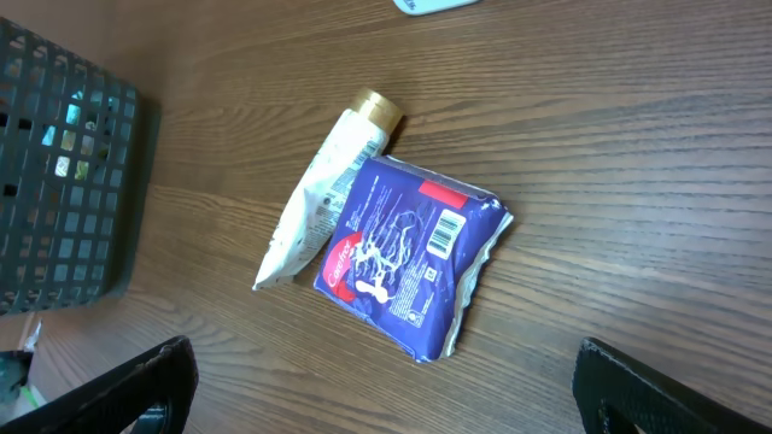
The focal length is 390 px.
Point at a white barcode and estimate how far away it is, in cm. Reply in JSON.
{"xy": [451, 222], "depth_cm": 27.8}
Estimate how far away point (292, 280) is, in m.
0.428
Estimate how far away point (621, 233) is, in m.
0.270
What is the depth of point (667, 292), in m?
0.251
